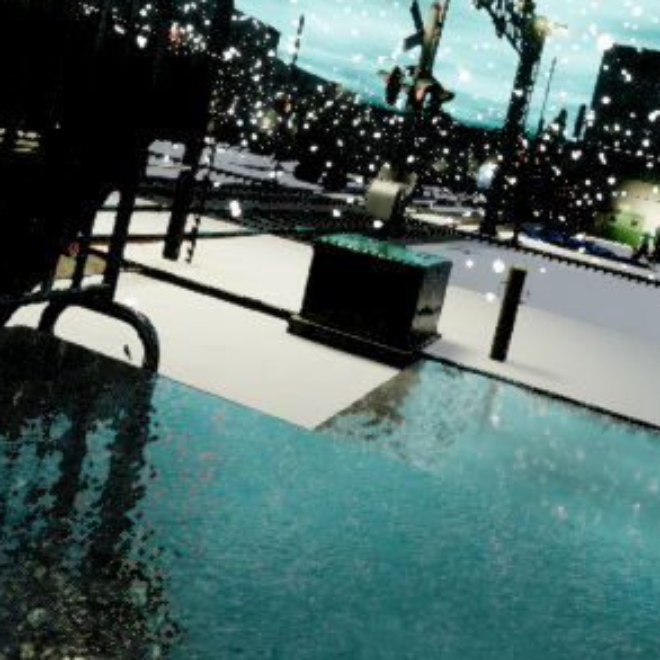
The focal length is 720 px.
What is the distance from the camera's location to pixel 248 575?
3.89ft

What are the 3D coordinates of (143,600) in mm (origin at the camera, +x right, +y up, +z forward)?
(-244, -351, 1090)

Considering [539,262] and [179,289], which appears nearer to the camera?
[179,289]

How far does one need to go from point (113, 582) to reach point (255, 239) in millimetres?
13394

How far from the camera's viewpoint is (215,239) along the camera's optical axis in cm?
1327

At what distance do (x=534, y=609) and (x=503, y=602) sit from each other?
2.1 inches

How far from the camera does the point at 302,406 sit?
6537 mm

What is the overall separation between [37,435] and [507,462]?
197 inches

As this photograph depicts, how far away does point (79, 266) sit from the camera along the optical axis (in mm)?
1867

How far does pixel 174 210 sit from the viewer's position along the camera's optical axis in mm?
10466

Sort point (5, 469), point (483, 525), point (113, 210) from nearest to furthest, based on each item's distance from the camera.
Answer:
point (5, 469) < point (483, 525) < point (113, 210)

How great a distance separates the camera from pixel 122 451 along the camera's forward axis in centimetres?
149

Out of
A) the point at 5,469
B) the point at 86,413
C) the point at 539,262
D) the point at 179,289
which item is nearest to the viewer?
the point at 5,469

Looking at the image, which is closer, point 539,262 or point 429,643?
point 429,643

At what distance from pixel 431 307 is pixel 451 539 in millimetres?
7487

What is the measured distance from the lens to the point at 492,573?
4.33 feet

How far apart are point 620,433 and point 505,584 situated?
6598 millimetres

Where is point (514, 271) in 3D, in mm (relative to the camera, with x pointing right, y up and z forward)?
(2269, 735, 8615)

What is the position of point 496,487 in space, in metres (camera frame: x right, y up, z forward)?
(1.25, -1.12, 5.48)

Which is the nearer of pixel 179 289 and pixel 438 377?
pixel 438 377

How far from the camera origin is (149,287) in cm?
950

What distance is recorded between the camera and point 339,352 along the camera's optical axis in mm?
8406

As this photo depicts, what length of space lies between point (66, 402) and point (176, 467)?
1.13 ft
